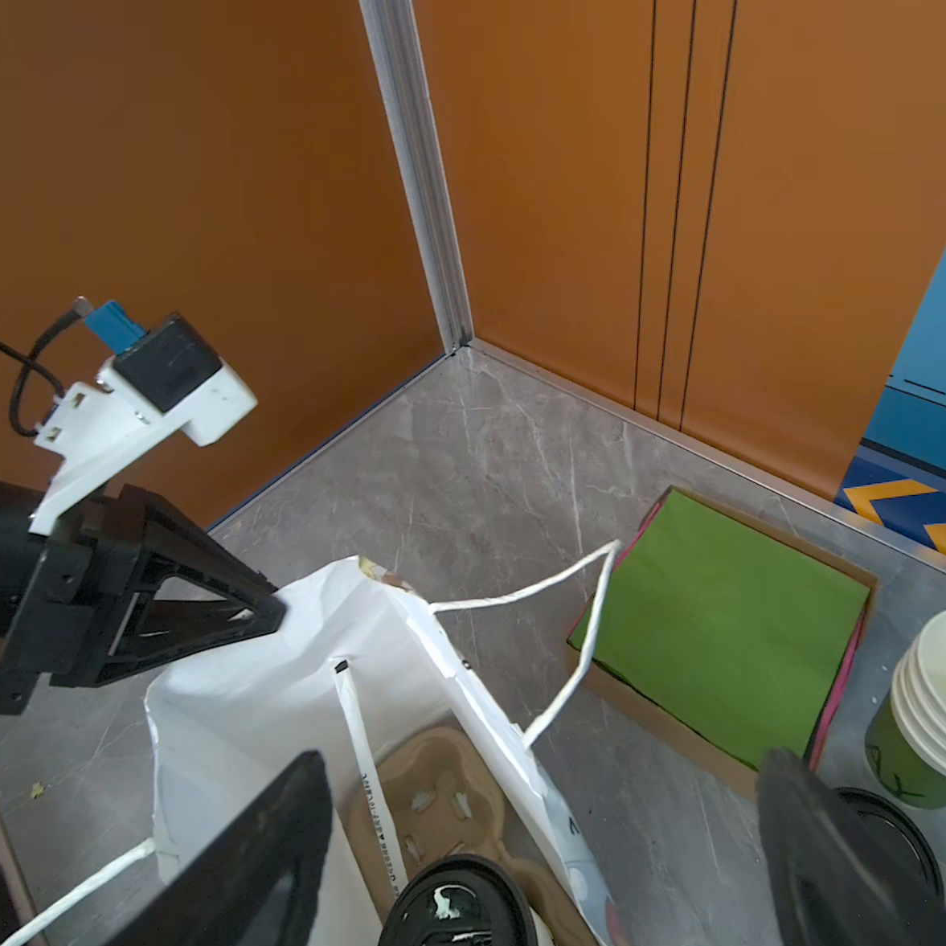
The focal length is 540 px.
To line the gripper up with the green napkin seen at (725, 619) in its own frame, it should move 16.1 centimeters right and 24.3 centimeters down.
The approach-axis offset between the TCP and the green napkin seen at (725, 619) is 32.1 centimeters.
